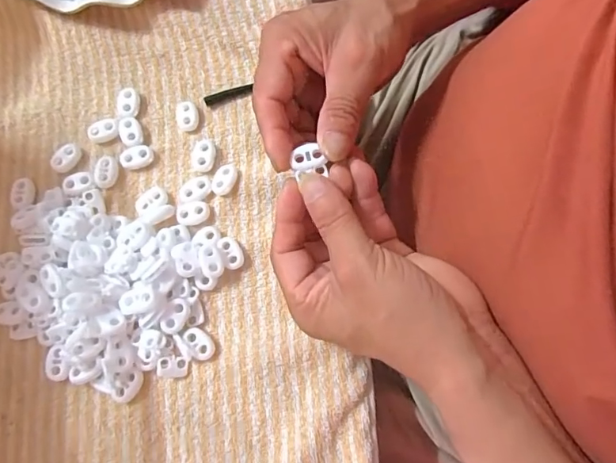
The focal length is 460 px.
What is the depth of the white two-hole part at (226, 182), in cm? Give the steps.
Edges: (224, 165), (224, 196)
True span ≈ 2.1 cm
Apparent span = 196 - 165 = 31 px
Distance from the camera = focal length * true span / apparent span = 460 * 2.1 / 31 = 31.2 cm
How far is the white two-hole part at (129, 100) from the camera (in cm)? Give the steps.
Edges: (128, 87), (128, 116)
True span ≈ 2.1 cm
Apparent span = 116 - 87 = 29 px
Distance from the camera = focal length * true span / apparent span = 460 * 2.1 / 29 = 33.3 cm
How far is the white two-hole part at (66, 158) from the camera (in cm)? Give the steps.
Edges: (77, 145), (54, 170)
True span ≈ 2.4 cm
Apparent span = sqrt((77 - 54)^2 + (170 - 145)^2) = 34 px
Distance from the camera = focal length * true span / apparent span = 460 * 2.4 / 34 = 32.5 cm
